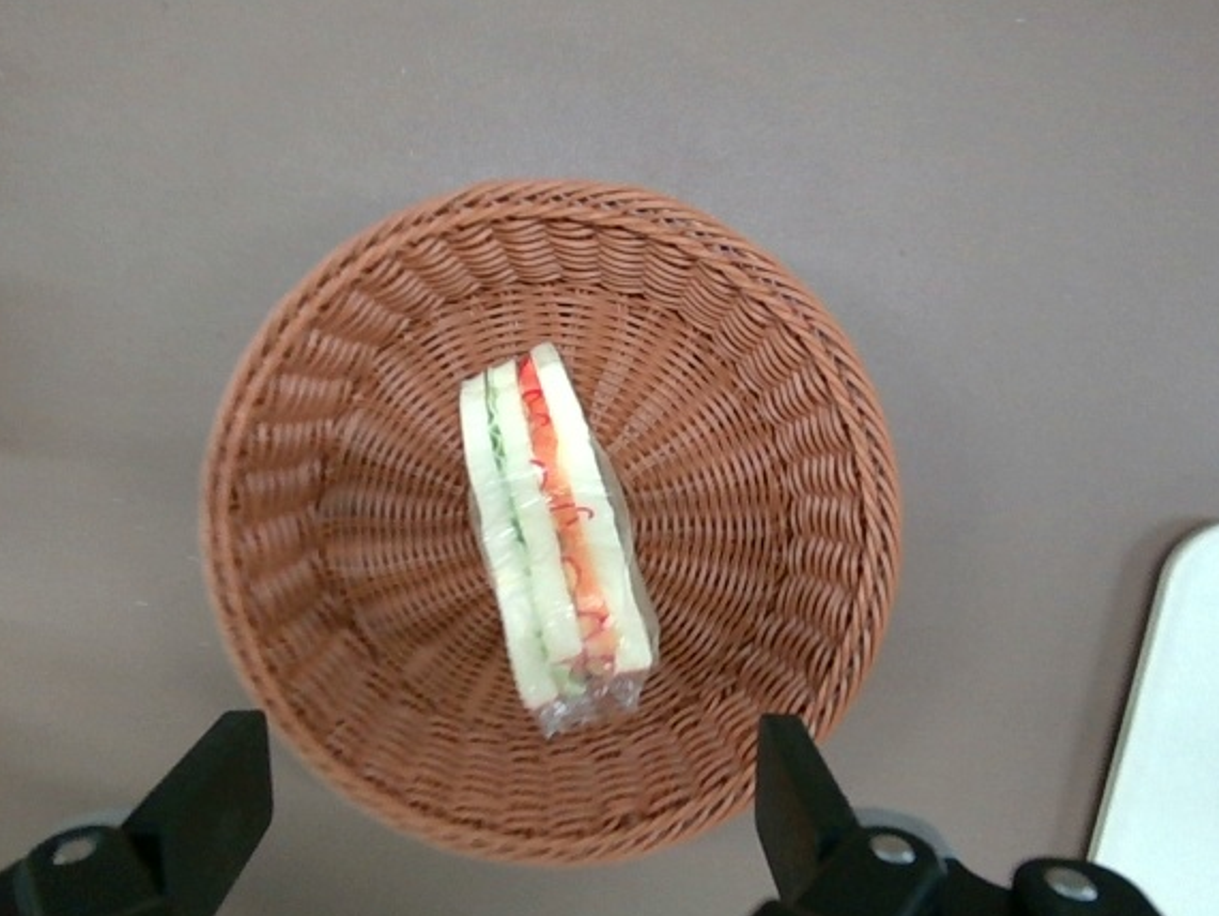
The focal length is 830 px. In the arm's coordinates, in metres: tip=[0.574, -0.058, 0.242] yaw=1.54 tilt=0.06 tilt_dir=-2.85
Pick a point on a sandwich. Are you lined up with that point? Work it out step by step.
Sandwich: at (550, 536)
Where the gripper would land: (552, 570)
Offset right in the picture ≈ -0.001 m
Offset up in the picture ≈ 0.010 m
Picture right, in the arm's axes = (cos(yaw), sin(yaw)) = (cos(1.54), sin(1.54)) = (0.031, 1.000)
Picture up, in the arm's axes = (-sin(yaw), cos(yaw)) = (-1.000, 0.031)
Move = offset right × picture right + offset up × picture up = -0.001 × (0.031, 1.000) + 0.010 × (-1.000, 0.031) = (-0.010, -0.001) m
Goal = tip + move = (0.574, -0.058) + (-0.010, -0.001) = (0.564, -0.059) m
Distance to move = √((-0.010)² + (-0.001)²) = 0.010 m
Lined up (within 0.02 m)? 0.010 < 0.02, so yes
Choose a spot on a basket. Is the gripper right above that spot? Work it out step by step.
Basket: at (747, 407)
Where the gripper would land: (552, 570)
Offset right in the picture ≈ 0.084 m
Offset up in the picture ≈ 0.053 m
Picture right, in the arm's axes = (cos(yaw), sin(yaw)) = (cos(1.54), sin(1.54)) = (0.031, 1.000)
Picture up, in the arm's axes = (-sin(yaw), cos(yaw)) = (-1.000, 0.031)
Move = offset right × picture right + offset up × picture up = 0.084 × (0.031, 1.000) + 0.053 × (-1.000, 0.031) = (-0.050, 0.086) m
Goal = tip + move = (0.574, -0.058) + (-0.050, 0.086) = (0.524, 0.028) m
Distance to move = √((-0.050)² + 0.086²) = 0.099 m
Lined up (within 0.02 m)? 0.099 ≥ 0.02, so no
